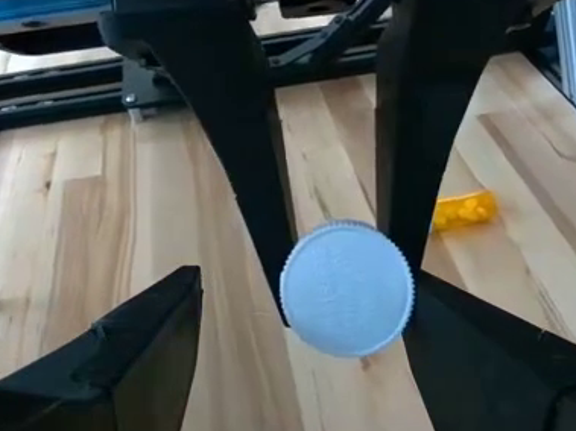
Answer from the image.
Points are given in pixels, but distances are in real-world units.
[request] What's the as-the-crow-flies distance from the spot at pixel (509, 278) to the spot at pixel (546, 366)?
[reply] 309 millimeters
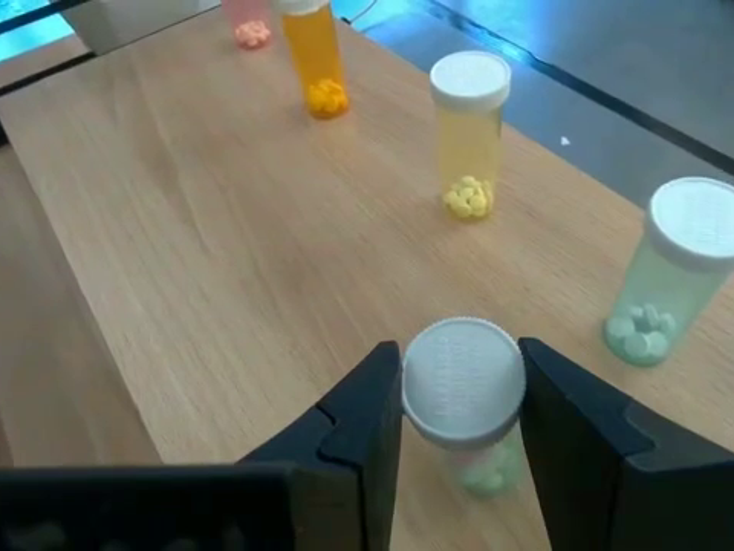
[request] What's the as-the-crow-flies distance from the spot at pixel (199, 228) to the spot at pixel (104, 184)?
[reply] 64 millimeters
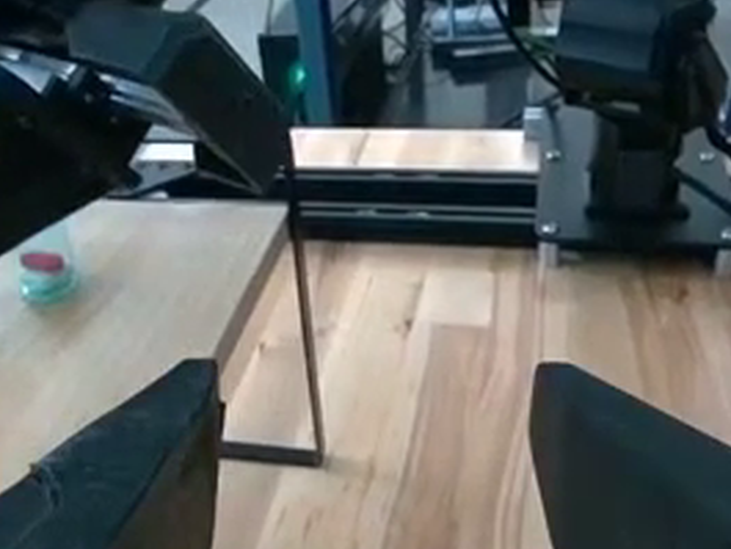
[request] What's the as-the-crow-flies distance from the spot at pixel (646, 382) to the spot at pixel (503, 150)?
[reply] 285 millimeters
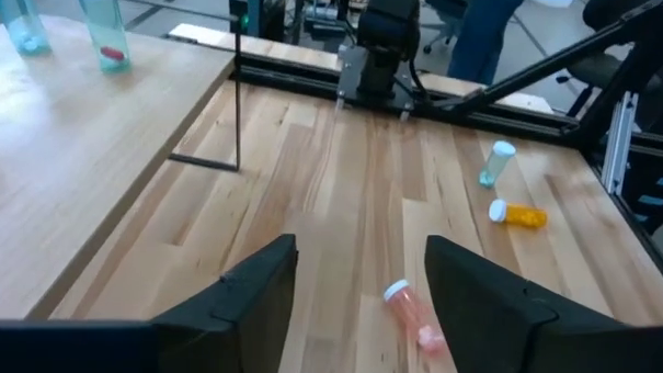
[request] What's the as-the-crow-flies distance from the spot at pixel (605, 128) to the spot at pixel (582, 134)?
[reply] 31 millimeters
